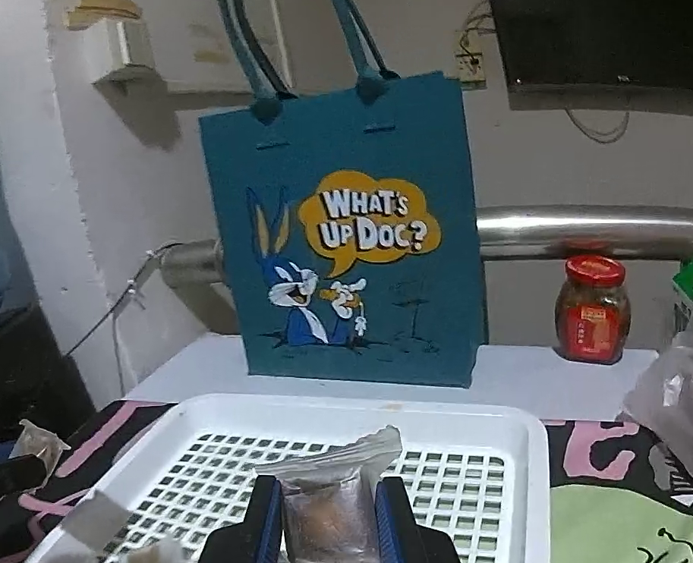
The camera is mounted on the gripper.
depth of the spot at pixel (629,153)
Report lengths in centimeters. Number only.
=> 129.3
how much farther is the spot at pixel (287,42) compared to the spot at pixel (434,376)
Report lengths in centimeters. Number only.
=> 59.0
Which sits in front relative to the camera, the spot at pixel (112,455) or the spot at pixel (570,26)?
=> spot at pixel (112,455)
Between the spot at pixel (130,401) and the spot at pixel (446,243), which is at greater depth?
=> spot at pixel (130,401)
